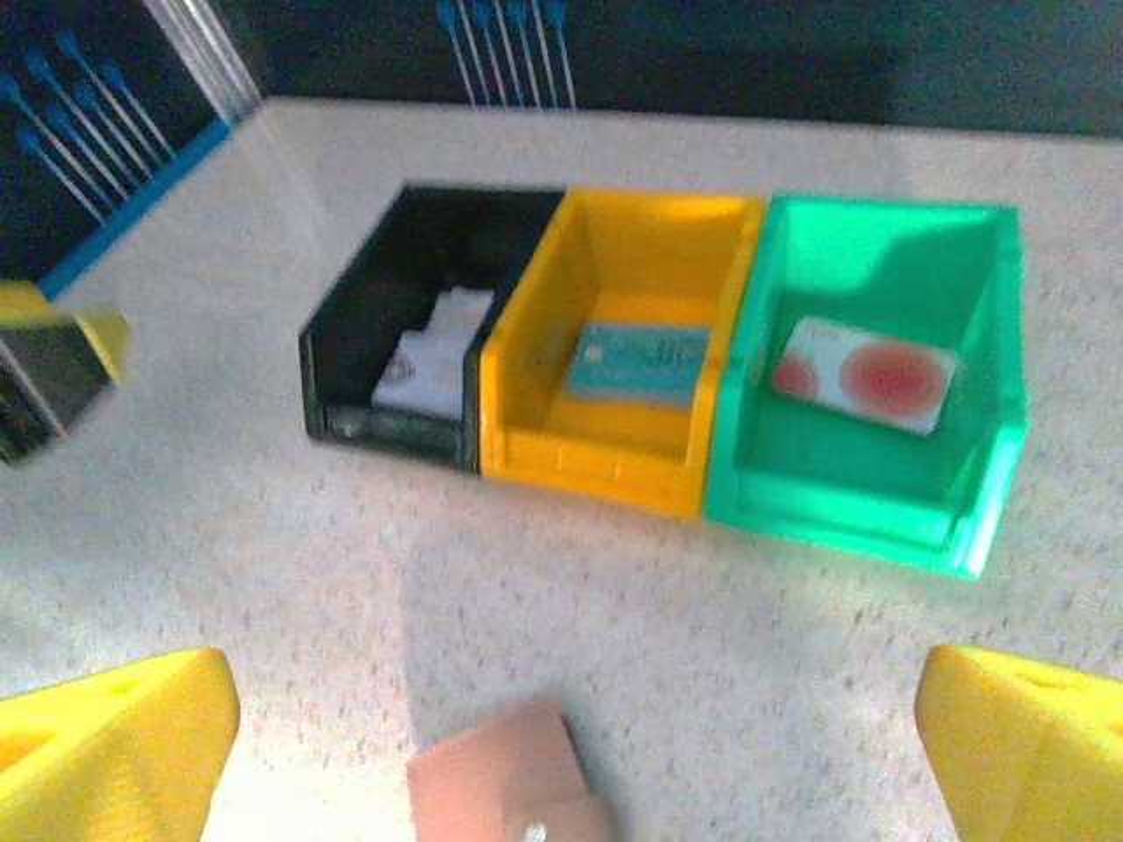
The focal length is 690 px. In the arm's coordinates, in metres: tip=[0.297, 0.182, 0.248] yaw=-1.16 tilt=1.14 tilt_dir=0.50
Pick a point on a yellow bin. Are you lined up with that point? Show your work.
Yellow bin: pixel (588, 470)
Spot straight below the gripper: below the image
Offset right in the image ≈ -0.030 m
Offset up in the image ≈ 0.169 m
Image right, in the arm's axes = (cos(yaw), sin(yaw)) = (cos(-1.16), sin(-1.16)) = (0.399, -0.917)
Image up, in the arm's axes = (-sin(yaw), cos(yaw)) = (0.917, 0.399)
Move = offset right × image right + offset up × image up = -0.030 × (0.399, -0.917) + 0.169 × (0.917, 0.399) = (0.143, 0.095) m
New position = tip + move = (0.297, 0.182) + (0.143, 0.095) = (0.440, 0.277) m
Distance to move = √(0.143² + 0.095²) = 0.172 m
Lined up (within 0.02 m)? 0.172 ≥ 0.02, so no
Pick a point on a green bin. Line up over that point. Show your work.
Green bin: pixel (843, 518)
Spot straight below the gripper: below the image
Offset right in the image ≈ 0.084 m
Offset up in the image ≈ 0.127 m
Image right, in the arm's axes = (cos(yaw), sin(yaw)) = (cos(-1.16), sin(-1.16)) = (0.399, -0.917)
Image up, in the arm's axes = (-sin(yaw), cos(yaw)) = (0.917, 0.399)
Move = offset right × image right + offset up × image up = 0.084 × (0.399, -0.917) + 0.127 × (0.917, 0.399) = (0.150, -0.026) m
New position = tip + move = (0.297, 0.182) + (0.150, -0.026) = (0.447, 0.156) m
Distance to move = √(0.150² + (-0.026)²) = 0.152 m
Lined up before the move (within 0.02 m)? 0.152 ≥ 0.02, so no
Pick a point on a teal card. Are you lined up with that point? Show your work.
Teal card: pixel (641, 363)
Spot straight below the gripper: below the image
Offset right in the image ≈ 0.001 m
Offset up in the image ≈ 0.257 m
Image right, in the arm's axes = (cos(yaw), sin(yaw)) = (cos(-1.16), sin(-1.16)) = (0.399, -0.917)
Image up, in the arm's axes = (-sin(yaw), cos(yaw)) = (0.917, 0.399)
Move = offset right × image right + offset up × image up = 0.001 × (0.399, -0.917) + 0.257 × (0.917, 0.399) = (0.236, 0.102) m
New position = tip + move = (0.297, 0.182) + (0.236, 0.102) = (0.533, 0.284) m
Distance to move = √(0.236² + 0.102²) = 0.257 m
Lined up (within 0.02 m)? 0.257 ≥ 0.02, so no
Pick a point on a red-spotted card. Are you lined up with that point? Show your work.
Red-spotted card: pixel (869, 376)
Spot straight below the gripper: below the image
Offset right in the image ≈ 0.123 m
Offset up in the image ≈ 0.222 m
Image right, in the arm's axes = (cos(yaw), sin(yaw)) = (cos(-1.16), sin(-1.16)) = (0.399, -0.917)
Image up, in the arm's axes = (-sin(yaw), cos(yaw)) = (0.917, 0.399)
Move = offset right × image right + offset up × image up = 0.123 × (0.399, -0.917) + 0.222 × (0.917, 0.399) = (0.253, -0.024) m
New position = tip + move = (0.297, 0.182) + (0.253, -0.024) = (0.550, 0.158) m
Distance to move = √(0.253² + (-0.024)²) = 0.254 m
Lined up (within 0.02 m)? 0.254 ≥ 0.02, so no
